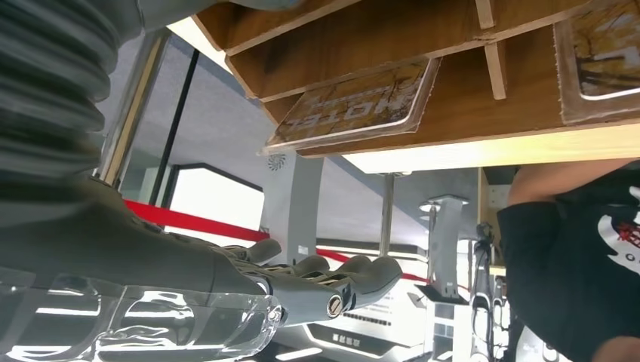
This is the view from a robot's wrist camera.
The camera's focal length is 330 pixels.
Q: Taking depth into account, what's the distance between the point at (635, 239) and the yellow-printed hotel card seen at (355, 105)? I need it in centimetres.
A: 79.7 cm
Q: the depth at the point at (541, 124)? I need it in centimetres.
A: 10.0 cm
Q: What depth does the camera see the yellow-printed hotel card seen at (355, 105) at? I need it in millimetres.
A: 106 mm
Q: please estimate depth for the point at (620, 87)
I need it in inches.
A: 2.4 in
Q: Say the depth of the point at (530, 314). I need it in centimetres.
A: 68.8 cm
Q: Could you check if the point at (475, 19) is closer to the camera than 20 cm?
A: yes
